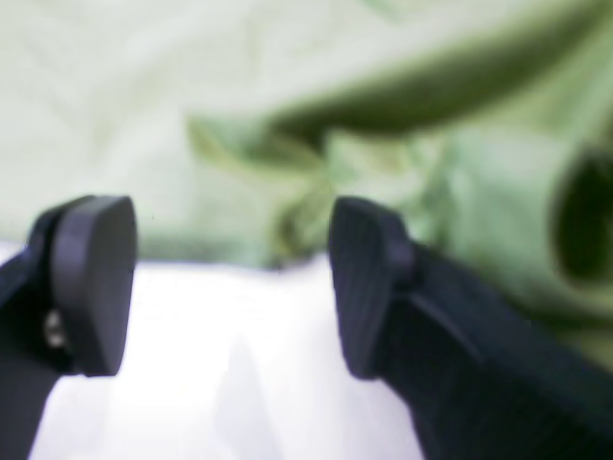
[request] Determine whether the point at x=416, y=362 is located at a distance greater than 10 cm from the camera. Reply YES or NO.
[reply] NO
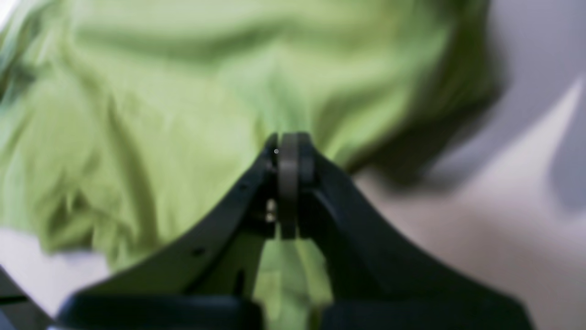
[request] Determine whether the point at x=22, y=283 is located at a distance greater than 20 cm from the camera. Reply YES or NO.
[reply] YES
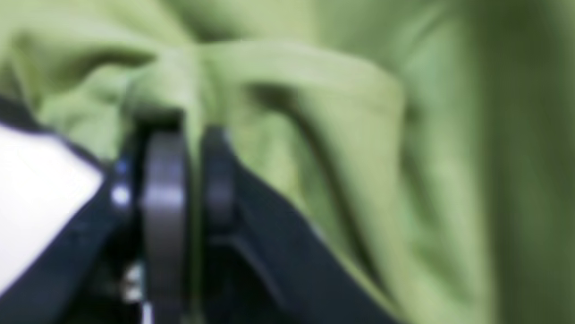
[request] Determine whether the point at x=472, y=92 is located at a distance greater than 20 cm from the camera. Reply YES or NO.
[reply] NO
